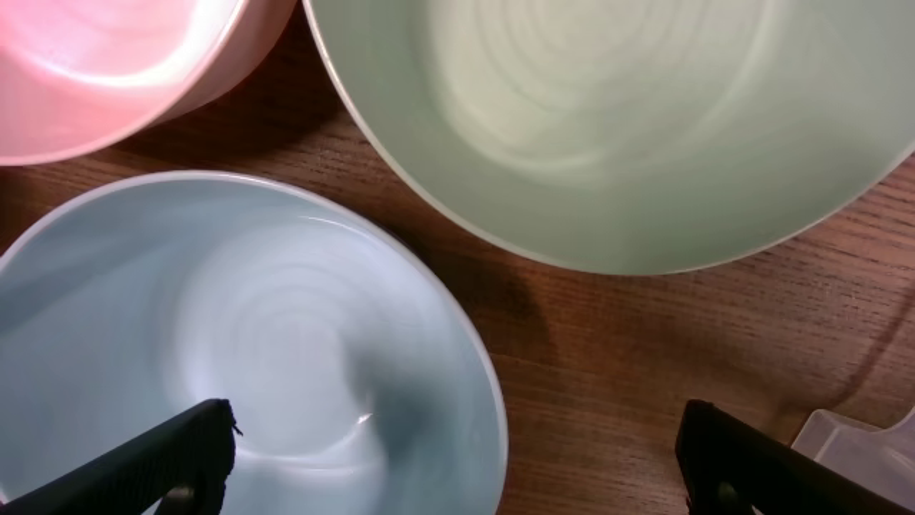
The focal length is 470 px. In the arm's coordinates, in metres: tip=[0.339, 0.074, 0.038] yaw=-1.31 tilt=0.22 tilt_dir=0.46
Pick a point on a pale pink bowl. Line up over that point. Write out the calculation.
Pale pink bowl: at (112, 63)
Going straight down, the gripper lands at: (458, 375)
Offset right in the picture ≈ -0.097 m
Offset up in the picture ≈ 0.076 m
Picture right, in the arm's axes = (cos(yaw), sin(yaw)) = (cos(-1.31), sin(-1.31)) = (0.258, -0.966)
Picture up, in the arm's axes = (-sin(yaw), cos(yaw)) = (0.966, 0.258)
Move = offset right × picture right + offset up × picture up = -0.097 × (0.258, -0.966) + 0.076 × (0.966, 0.258) = (0.048, 0.113) m
Target = tip + move = (0.339, 0.074) + (0.048, 0.113) = (0.387, 0.187) m
Length of the move = √(0.048² + 0.113²) = 0.123 m
Lined up before moving (within 0.02 m)? 0.123 ≥ 0.02, so no
